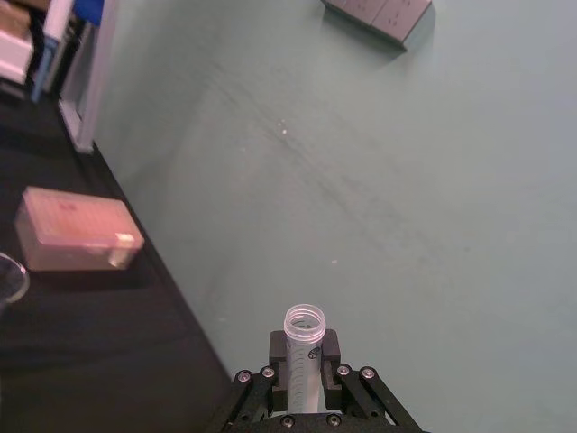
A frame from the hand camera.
point (506, 184) depth:
58 cm
real distance point (448, 237) to point (272, 41):
65 cm
depth to point (349, 210):
75 cm
line length point (506, 184) to point (62, 149):
75 cm
lens-to-point (448, 237) distance:
63 cm
